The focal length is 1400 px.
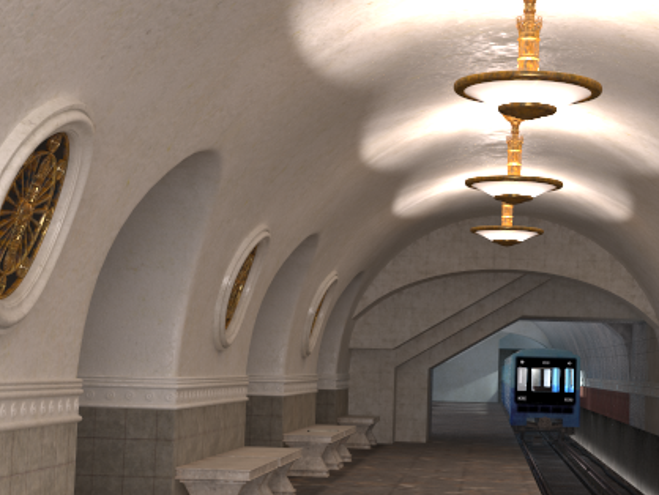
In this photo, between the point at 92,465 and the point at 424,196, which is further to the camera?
the point at 424,196

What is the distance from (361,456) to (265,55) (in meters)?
13.0

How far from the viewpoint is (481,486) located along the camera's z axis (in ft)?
53.6

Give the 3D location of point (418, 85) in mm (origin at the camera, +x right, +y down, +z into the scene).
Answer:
(789, -1426, 12315)

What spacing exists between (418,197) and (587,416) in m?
25.9

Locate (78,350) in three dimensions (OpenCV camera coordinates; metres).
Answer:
(-1.51, 0.62, 8.62)

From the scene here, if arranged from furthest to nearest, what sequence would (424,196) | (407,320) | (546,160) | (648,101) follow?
(407,320) > (424,196) > (546,160) > (648,101)

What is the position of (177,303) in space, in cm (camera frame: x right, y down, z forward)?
(-121, 45, 1136)

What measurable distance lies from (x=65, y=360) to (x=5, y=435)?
3.39 ft

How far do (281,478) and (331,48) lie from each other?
574cm

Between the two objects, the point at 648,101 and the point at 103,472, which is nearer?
the point at 103,472

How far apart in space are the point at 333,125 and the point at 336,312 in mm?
11112

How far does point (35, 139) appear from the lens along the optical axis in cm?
668

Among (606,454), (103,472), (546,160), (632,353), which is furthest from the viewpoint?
(606,454)

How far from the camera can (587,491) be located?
2947cm

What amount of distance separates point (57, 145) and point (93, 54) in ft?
1.72

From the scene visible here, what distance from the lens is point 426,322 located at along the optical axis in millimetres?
24593

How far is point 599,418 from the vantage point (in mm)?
38574

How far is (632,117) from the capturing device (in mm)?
13189

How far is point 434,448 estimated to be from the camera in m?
24.0

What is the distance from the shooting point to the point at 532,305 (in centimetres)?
2595

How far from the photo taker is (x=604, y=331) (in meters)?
33.4
